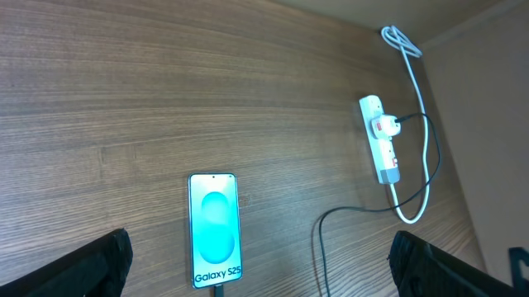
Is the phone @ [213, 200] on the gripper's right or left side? Left
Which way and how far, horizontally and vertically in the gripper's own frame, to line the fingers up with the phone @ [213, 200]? Left 7.0cm, down 15.3cm
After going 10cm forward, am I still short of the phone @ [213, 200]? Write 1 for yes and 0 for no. 1
